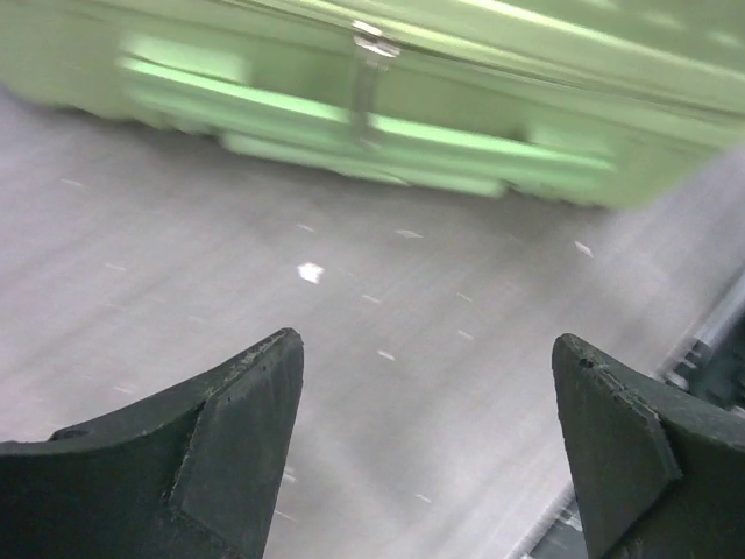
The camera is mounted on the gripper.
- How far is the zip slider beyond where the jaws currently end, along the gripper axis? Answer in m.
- It's 0.111 meters.
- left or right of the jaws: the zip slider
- Left for the zip slider.
